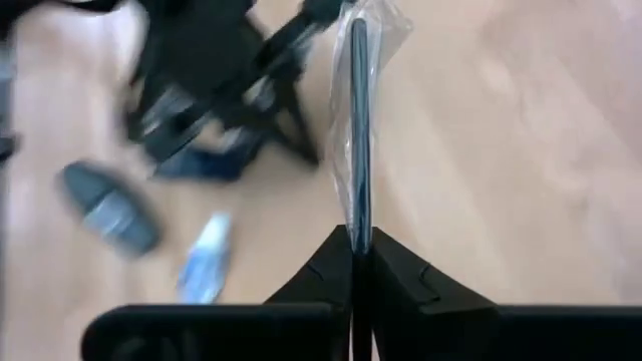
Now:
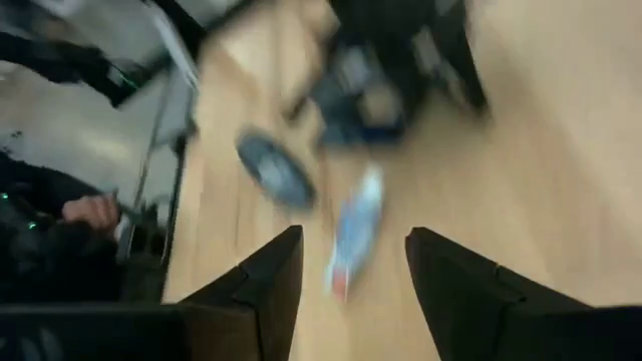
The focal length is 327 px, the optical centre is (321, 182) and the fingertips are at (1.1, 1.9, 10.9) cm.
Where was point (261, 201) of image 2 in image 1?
[103, 254]
